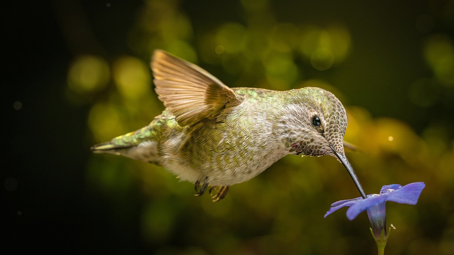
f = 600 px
The z-distance from the camera to the hummingbird located at <229, 129> is 20.3 centimeters.
distance from the hummingbird located at <229, 129> to the surface at <172, 158> is roughly 3.0 centimeters
Along the camera's viewing axis, the surface at <170, 90> is 18.6 centimeters out.
The 3D distance between the surface at <170, 90> and the surface at <204, 150> comes to 3.3 centimeters.
Measured from the camera, the surface at <204, 150> is 21.1 centimeters away.
The surface at <247, 153> appears at a camera distance of 19.8 centimeters.
The surface at <172, 158> sits 22.1 centimeters from the camera.
